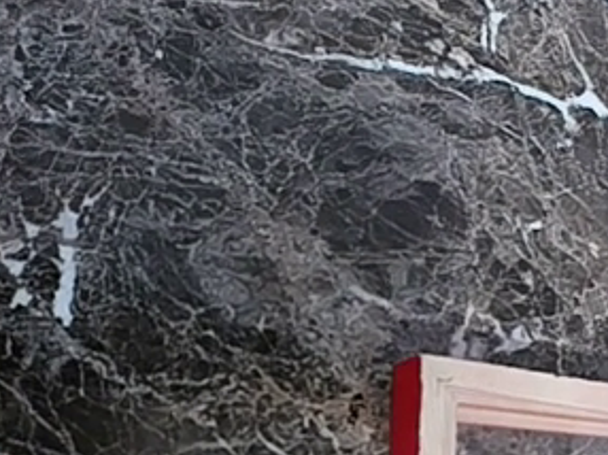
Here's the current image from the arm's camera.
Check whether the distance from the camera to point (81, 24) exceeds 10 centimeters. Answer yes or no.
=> Yes
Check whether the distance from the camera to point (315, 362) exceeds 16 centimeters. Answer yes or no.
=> Yes
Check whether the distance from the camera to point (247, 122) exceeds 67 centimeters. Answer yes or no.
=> No
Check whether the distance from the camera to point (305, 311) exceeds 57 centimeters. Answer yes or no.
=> No
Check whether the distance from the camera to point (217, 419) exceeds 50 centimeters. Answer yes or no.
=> No
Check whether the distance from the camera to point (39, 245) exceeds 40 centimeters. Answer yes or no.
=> No
